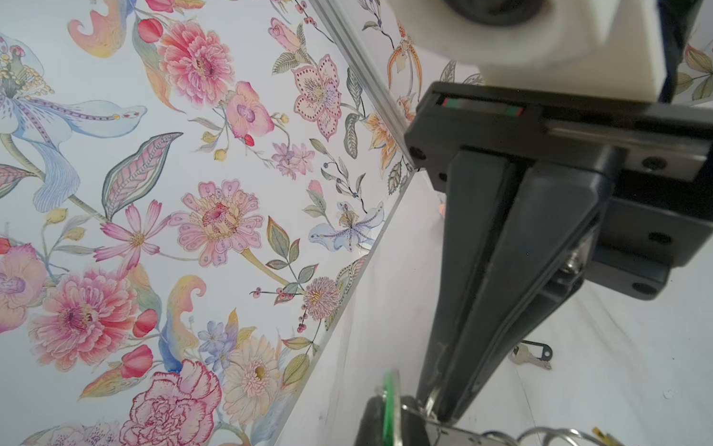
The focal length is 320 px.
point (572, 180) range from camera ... 0.085 metres
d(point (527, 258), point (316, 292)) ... 0.660 metres
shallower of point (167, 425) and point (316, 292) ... point (167, 425)
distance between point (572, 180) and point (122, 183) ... 0.597 metres
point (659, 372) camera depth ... 0.292 metres
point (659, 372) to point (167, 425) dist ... 0.662 metres
